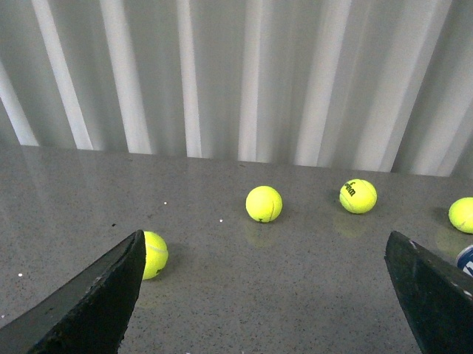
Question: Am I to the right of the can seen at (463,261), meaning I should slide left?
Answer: No.

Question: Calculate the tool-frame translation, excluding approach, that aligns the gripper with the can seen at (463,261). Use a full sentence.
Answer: The gripper should go 28 cm to the right and 20 cm down.

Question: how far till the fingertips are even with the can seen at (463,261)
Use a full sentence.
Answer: In the pointing direction, the distance still to close between the jaws and the can seen at (463,261) is 19 cm.

